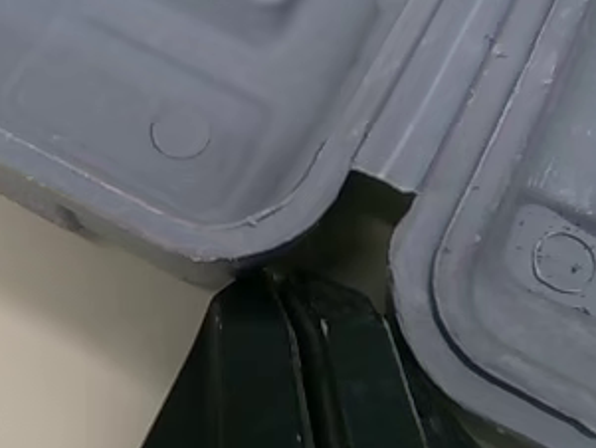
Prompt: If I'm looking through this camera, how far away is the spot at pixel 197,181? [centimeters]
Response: 9.9cm

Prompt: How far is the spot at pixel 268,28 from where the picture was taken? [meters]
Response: 0.107m

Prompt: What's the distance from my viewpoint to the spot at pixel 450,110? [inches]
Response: 3.4in

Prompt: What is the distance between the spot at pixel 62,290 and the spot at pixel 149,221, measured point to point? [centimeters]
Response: 2.5cm

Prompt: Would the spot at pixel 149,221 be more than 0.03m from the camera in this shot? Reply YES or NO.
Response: YES

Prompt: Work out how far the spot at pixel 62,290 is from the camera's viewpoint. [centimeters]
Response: 9.7cm

